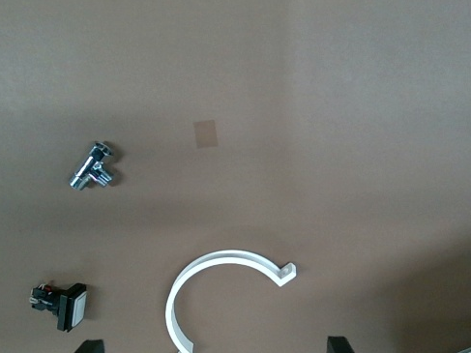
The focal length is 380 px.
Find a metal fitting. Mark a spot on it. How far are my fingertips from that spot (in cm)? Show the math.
Where the fingertips would meet: at (218, 345), depth ≈ 16.4 cm
Metal fitting: at (92, 167), depth ≈ 41.5 cm
Ahead = object depth − fingertip depth = 41.5 − 16.4 = 25.1 cm
Right of the fingertips ≈ -15.6 cm
Down from the fingertips ≈ -10.2 cm
Straight-line distance = √(ahead² + right² + down²) = √(25.1² + (-15.6)² + (-10.2)²) = 31.3 cm
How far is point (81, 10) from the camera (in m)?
0.383
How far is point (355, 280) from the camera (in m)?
0.481
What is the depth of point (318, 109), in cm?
42.0
